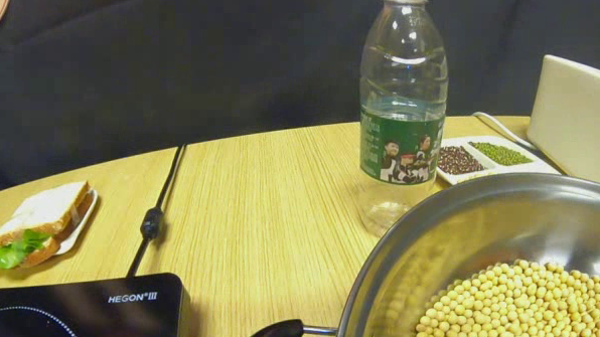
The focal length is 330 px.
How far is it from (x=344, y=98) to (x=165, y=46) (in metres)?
0.29

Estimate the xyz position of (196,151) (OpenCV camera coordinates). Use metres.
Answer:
(-0.142, -0.030, 0.430)

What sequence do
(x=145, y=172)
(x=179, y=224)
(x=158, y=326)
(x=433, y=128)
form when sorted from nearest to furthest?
1. (x=158, y=326)
2. (x=433, y=128)
3. (x=179, y=224)
4. (x=145, y=172)

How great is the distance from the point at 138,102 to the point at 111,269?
344 mm

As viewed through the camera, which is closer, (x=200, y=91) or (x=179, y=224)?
(x=179, y=224)

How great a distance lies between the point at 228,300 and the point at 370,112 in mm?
176

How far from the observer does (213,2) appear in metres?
0.40

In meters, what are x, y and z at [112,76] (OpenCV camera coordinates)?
(-0.299, -0.181, 0.441)

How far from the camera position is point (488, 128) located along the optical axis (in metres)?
0.44

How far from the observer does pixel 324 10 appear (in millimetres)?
408

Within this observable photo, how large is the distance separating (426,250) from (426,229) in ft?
0.05

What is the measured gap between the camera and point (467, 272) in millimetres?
177

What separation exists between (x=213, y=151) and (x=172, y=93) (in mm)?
150

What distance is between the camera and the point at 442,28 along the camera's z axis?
0.40 m

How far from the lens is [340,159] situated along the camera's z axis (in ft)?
1.24

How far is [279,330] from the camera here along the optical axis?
12.4 cm

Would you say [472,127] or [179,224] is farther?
[472,127]

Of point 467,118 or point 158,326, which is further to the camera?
point 467,118

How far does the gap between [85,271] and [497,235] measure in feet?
1.09

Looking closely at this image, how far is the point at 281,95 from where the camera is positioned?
475 mm

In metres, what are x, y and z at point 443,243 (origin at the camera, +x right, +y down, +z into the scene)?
(0.079, 0.045, 0.159)

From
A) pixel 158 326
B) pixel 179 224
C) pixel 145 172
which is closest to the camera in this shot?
pixel 158 326

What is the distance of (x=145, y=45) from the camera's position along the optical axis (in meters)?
0.42
